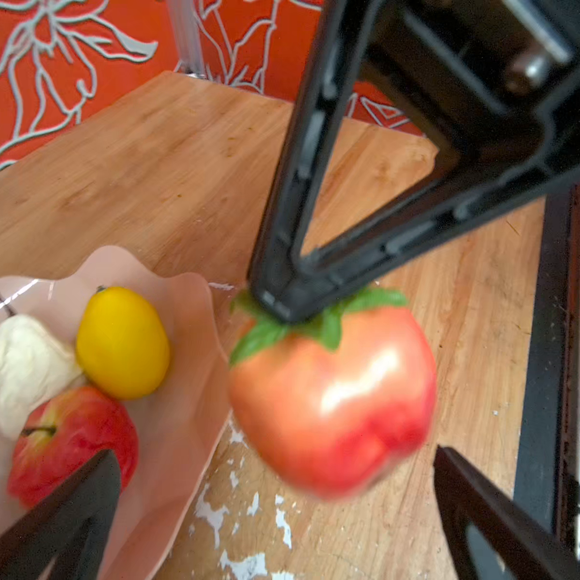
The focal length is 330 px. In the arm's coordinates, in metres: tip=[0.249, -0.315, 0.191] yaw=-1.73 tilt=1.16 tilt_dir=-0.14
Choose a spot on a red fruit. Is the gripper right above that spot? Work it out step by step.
Red fruit: at (329, 401)
Going straight down, the gripper lands at: (271, 467)
Error right in the picture ≈ 0.014 m
Error up in the picture ≈ 0.007 m
Picture right, in the arm's axes = (cos(yaw), sin(yaw)) = (cos(-1.73), sin(-1.73)) = (-0.159, -0.987)
Picture up, in the arm's axes = (-sin(yaw), cos(yaw)) = (0.987, -0.159)
Move = error right * picture right + error up * picture up = 0.014 * (-0.159, -0.987) + 0.007 * (0.987, -0.159) = (0.005, -0.015) m
New position = tip + move = (0.249, -0.315) + (0.005, -0.015) = (0.254, -0.330) m
Length of the move = sqrt(0.005^2 + (-0.015)^2) = 0.016 m
Lined up (within 0.02 m)? 0.016 < 0.02, so yes
